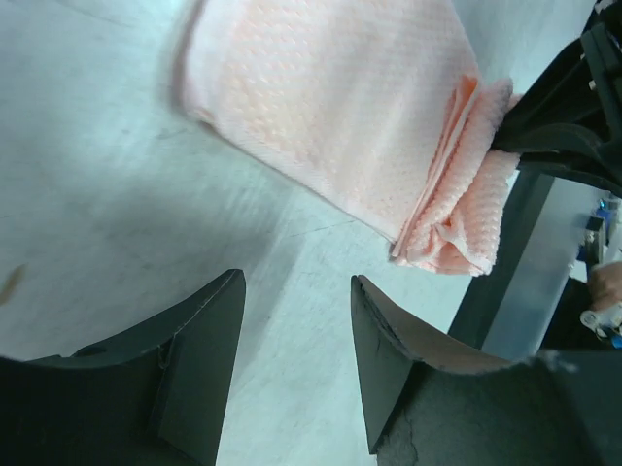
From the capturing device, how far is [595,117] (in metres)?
0.18

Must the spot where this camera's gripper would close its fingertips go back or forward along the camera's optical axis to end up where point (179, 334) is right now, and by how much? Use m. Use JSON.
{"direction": "back", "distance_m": 0.065}

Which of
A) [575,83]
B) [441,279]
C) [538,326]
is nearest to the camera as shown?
[575,83]

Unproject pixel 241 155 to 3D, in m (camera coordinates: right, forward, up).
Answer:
(-0.026, 0.148, 0.032)

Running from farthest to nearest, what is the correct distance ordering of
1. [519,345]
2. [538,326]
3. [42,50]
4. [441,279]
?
[538,326] → [519,345] → [441,279] → [42,50]

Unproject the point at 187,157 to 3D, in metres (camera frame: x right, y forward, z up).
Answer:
(-0.042, 0.132, 0.028)

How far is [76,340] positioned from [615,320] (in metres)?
1.18

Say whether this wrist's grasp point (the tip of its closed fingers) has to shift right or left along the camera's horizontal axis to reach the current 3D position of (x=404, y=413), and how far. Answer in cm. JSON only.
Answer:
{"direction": "right", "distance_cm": 2.2}

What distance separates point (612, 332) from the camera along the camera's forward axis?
3.140 ft

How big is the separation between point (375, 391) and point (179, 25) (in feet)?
0.40

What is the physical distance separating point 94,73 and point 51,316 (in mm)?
74

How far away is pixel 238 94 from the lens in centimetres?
13.9

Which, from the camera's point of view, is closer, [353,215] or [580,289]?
[353,215]

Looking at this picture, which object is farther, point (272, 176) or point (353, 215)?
point (353, 215)

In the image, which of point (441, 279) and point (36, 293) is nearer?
point (36, 293)

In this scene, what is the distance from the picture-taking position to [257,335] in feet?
0.60

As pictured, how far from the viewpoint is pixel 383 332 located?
88mm

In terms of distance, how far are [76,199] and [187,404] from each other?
2.72 inches

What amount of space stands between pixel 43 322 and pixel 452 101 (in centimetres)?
24.8

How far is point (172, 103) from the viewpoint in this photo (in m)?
0.12

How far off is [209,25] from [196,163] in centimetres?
4.5

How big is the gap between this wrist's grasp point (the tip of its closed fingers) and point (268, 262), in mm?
29

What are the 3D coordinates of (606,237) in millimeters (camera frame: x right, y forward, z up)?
(716, 907, 0)

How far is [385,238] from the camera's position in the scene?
0.24m

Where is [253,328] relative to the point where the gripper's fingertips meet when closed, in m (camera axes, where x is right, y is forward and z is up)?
(-0.021, 0.030, -0.026)

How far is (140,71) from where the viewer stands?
0.11m

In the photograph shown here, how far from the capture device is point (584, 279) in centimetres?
103.7
